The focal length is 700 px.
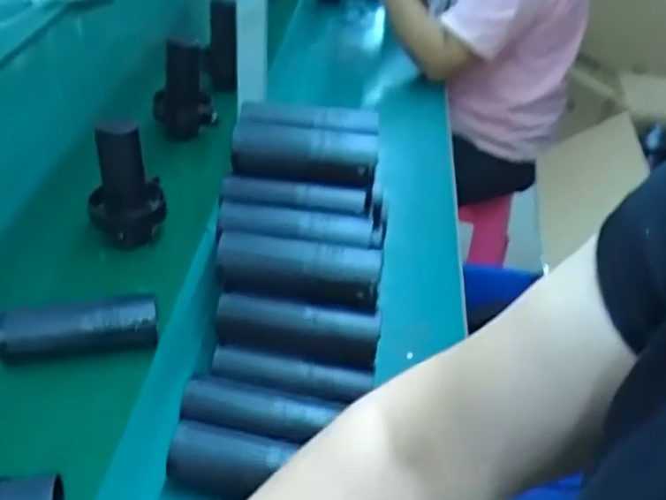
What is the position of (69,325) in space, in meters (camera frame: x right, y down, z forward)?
(-0.279, 0.080, 0.742)

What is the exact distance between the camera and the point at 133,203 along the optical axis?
90.8 cm

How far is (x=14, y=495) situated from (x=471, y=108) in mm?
1288

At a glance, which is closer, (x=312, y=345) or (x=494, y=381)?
(x=494, y=381)

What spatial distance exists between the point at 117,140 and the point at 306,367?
0.367m

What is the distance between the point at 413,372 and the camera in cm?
39.0

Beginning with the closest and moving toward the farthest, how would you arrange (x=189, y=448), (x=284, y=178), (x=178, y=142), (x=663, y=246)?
(x=663, y=246), (x=189, y=448), (x=284, y=178), (x=178, y=142)

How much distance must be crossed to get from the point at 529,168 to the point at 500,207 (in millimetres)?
236

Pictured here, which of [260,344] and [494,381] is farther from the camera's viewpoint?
[260,344]

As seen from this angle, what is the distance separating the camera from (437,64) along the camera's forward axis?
1.483m

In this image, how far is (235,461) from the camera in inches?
24.37

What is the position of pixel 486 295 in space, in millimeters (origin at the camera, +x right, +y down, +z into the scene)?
(330, 98, 1508)

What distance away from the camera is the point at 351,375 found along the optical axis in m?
0.698

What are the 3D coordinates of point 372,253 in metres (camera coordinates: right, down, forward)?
(0.039, 0.003, 0.694)

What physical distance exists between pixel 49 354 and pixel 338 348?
1.045 feet

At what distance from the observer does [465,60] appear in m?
1.546

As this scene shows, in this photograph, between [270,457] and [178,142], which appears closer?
[270,457]

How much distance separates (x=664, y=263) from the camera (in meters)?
0.257

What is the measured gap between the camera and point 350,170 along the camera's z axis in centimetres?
84.0

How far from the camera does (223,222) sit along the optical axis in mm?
732

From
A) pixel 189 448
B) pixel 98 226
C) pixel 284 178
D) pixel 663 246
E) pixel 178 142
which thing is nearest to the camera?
pixel 663 246

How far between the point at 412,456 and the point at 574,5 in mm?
1671

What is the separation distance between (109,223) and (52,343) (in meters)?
0.212
